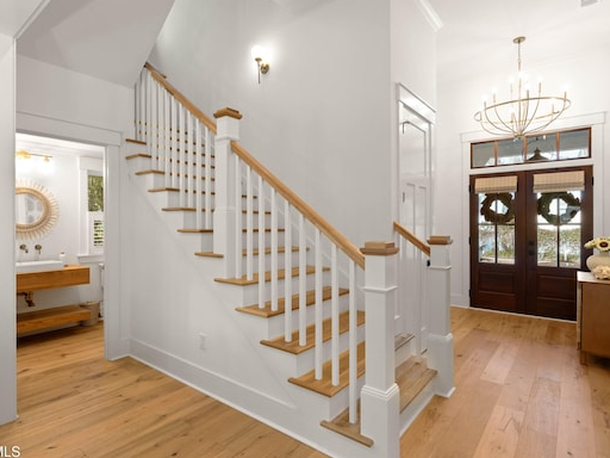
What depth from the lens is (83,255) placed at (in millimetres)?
5206

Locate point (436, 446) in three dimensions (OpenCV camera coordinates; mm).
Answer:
(797, 1313, 2231)

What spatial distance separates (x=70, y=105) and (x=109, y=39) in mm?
680

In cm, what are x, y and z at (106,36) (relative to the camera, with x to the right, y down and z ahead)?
(-173, -168, 316)

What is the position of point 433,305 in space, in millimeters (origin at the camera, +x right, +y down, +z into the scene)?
(1013, 606, 2890)

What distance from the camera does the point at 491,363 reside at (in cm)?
350

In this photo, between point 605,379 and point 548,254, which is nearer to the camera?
point 605,379

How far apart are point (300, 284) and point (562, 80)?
4952 mm

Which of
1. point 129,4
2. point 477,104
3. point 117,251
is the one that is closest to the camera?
point 129,4

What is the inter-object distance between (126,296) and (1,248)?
1416mm

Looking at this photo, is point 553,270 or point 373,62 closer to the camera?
point 373,62

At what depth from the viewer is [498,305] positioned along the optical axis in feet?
17.9

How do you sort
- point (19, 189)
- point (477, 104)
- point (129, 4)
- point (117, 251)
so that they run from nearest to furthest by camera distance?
point (129, 4)
point (117, 251)
point (19, 189)
point (477, 104)

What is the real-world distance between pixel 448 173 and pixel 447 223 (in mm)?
809

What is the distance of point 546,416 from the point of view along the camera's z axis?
100 inches

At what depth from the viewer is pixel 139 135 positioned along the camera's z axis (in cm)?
369

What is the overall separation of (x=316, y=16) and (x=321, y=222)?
2.27 metres

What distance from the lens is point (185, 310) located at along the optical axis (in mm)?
3072

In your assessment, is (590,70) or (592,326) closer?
(592,326)

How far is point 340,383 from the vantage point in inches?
88.2

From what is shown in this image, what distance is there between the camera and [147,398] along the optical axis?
283 centimetres

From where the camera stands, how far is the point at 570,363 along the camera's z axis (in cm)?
348

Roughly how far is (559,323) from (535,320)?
27 cm
